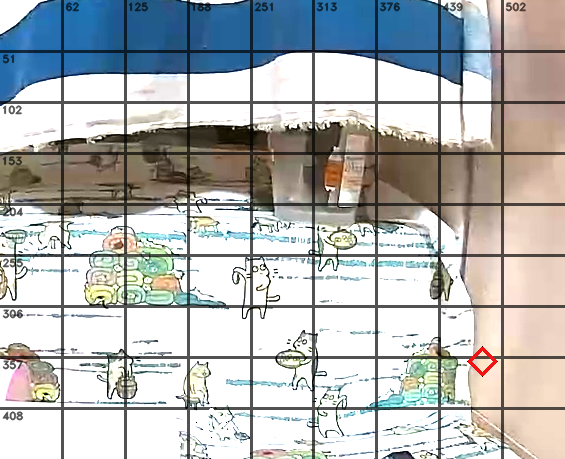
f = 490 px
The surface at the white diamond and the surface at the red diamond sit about 0.248 m from each other.
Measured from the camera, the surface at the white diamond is 0.375 m away.
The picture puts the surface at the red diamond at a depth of 0.407 m.
